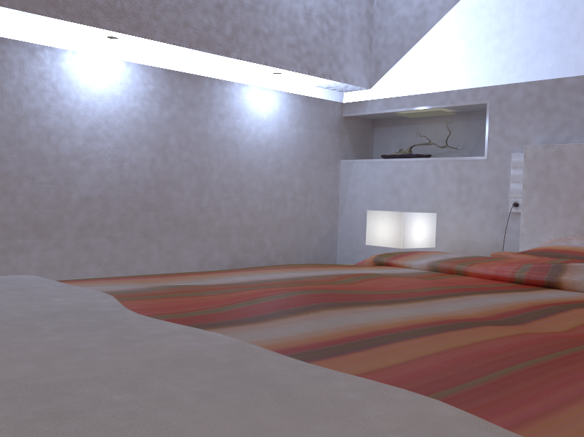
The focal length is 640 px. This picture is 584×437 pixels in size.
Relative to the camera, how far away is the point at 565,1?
289 centimetres

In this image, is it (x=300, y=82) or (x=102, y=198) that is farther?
(x=300, y=82)

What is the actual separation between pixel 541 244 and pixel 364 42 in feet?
5.28

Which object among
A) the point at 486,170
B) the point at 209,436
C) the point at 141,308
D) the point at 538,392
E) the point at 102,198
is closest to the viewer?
the point at 209,436

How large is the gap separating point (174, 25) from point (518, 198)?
5.92 feet

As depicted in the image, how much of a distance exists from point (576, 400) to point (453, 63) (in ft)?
9.52

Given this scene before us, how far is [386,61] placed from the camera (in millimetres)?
3687

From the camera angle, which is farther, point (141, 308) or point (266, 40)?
point (266, 40)

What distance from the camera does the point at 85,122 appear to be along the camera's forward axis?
2.86 metres

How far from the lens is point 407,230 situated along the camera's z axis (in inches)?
115

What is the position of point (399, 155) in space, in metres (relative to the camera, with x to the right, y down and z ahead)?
(0.63, -0.37, 3.68)

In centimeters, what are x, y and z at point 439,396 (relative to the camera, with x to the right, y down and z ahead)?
(16, 19, 68)

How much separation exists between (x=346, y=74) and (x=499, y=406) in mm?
3148

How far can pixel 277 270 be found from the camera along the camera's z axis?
1817 millimetres

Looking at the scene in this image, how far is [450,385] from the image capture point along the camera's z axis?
726 millimetres

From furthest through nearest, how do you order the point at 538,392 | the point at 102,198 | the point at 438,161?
the point at 438,161 > the point at 102,198 > the point at 538,392

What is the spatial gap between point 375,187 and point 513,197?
0.90m

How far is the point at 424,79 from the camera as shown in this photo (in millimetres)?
3483

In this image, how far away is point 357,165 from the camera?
3.85m

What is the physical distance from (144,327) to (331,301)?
44 centimetres

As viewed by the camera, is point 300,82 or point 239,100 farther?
point 300,82

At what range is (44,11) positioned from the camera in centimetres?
250

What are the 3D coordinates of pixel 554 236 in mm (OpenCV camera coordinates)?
(1174, 79, 2817)
